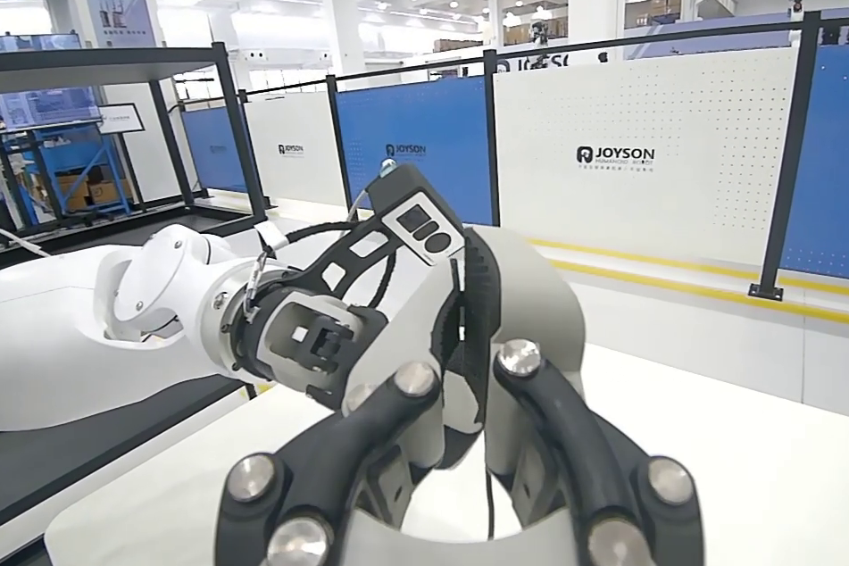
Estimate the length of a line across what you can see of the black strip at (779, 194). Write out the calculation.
Physical size: about 108.5 cm
Edge pixels: (765, 297), (806, 12)
Size in the image = sqrt((806 - 765)^2 + (297 - 12)^2) = 288 px
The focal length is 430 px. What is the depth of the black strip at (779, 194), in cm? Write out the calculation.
Depth = focal length * physical size / size in the image = 430 * 108.5 / 288 = 162.0 cm
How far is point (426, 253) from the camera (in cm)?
28.8
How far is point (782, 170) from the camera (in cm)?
160.9
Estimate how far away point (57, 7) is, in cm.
231.3
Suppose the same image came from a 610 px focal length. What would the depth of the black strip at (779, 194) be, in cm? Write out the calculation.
Depth = focal length * physical size / size in the image = 610 * 108.5 / 288 = 229.8 cm
